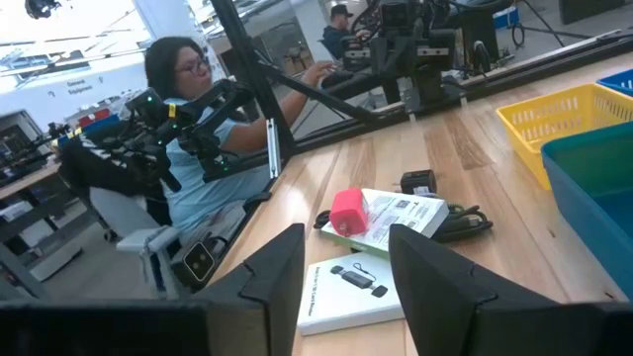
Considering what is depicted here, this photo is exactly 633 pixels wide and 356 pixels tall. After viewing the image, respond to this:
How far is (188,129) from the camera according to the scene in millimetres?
840

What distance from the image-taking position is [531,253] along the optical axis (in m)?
0.285

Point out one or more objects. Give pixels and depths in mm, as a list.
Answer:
- seated person (187, 183): 922 mm

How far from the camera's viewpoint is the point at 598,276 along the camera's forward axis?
0.798ft

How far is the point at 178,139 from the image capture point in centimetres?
83.9

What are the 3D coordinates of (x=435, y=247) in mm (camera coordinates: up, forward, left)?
(-18, 85, -31)

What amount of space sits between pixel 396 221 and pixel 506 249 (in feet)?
0.343

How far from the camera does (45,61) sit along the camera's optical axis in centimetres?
335.3

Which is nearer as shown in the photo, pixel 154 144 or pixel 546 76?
pixel 546 76

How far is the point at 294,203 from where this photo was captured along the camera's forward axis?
0.567 metres

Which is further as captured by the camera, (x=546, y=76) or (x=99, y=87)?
(x=99, y=87)

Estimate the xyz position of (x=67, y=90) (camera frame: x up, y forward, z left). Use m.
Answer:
(0.977, 3.470, 2.731)

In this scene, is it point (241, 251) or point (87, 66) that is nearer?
point (241, 251)

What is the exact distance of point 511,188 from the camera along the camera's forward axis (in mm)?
373

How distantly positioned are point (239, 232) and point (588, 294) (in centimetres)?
45.5

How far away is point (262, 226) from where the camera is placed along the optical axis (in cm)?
53.6

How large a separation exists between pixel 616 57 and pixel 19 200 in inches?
127.23

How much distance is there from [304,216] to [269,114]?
0.350m
